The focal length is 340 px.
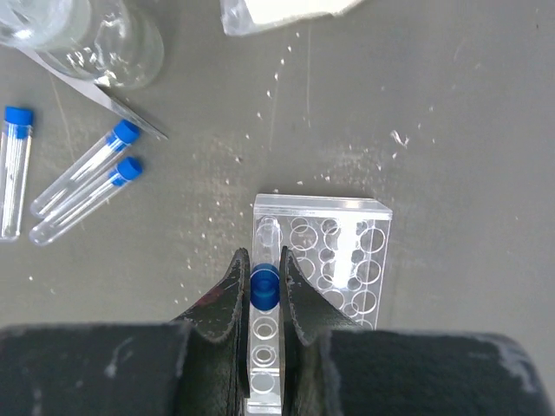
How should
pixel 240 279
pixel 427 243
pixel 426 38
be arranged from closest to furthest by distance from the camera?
pixel 240 279, pixel 426 38, pixel 427 243

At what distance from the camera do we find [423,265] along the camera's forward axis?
0.749 feet

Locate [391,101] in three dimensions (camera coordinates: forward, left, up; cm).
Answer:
(20.4, -6.9, 6.6)

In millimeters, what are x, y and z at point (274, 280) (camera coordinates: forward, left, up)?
(107, 1, -22)

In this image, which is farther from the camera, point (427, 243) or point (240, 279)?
point (427, 243)

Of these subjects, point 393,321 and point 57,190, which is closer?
point 57,190

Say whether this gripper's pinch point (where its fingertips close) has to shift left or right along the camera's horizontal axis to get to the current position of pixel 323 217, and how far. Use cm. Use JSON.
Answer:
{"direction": "right", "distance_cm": 3.4}

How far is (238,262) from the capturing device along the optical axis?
12.4cm

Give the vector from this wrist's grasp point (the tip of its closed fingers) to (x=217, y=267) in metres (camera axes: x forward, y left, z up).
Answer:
(0.078, 0.036, -0.017)

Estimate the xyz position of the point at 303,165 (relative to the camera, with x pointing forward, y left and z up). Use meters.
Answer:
(0.212, -0.017, 0.028)

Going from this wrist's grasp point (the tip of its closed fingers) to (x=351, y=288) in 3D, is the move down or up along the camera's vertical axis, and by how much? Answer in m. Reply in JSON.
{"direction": "down", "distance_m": 0.034}

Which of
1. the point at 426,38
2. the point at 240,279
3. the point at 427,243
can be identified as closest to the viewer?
the point at 240,279

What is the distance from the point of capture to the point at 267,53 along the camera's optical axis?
19.7 centimetres

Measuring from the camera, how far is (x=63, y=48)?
12.8 centimetres

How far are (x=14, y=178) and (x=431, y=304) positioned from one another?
11.29 inches

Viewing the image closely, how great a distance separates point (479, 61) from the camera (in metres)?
0.199

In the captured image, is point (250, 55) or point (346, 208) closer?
point (250, 55)

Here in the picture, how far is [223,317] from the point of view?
79mm

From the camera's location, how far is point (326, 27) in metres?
0.194

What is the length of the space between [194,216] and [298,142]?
81mm

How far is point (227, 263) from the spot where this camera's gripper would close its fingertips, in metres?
0.084

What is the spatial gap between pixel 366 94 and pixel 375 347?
194 mm

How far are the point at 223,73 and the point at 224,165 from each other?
5.5 centimetres

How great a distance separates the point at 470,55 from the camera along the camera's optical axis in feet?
0.652

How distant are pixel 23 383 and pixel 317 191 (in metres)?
0.194

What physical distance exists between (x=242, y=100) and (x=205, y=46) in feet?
0.121

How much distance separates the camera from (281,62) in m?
0.198
